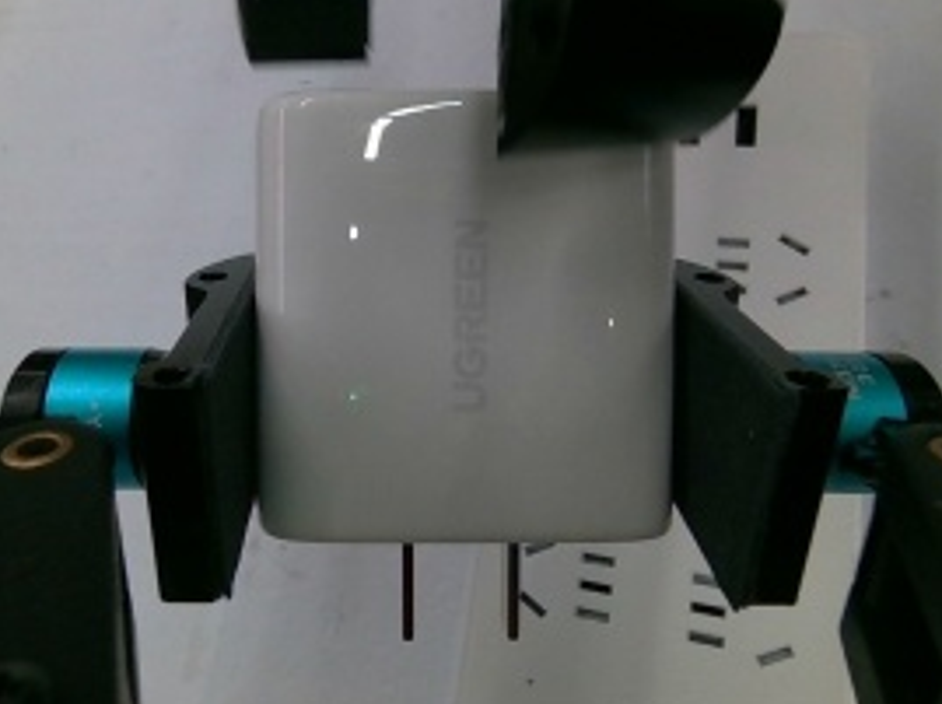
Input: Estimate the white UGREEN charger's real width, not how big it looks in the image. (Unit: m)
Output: Approximately 0.042 m.
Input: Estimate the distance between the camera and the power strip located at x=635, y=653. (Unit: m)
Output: Approximately 0.175 m.
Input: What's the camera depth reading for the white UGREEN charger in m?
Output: Approximately 0.076 m.
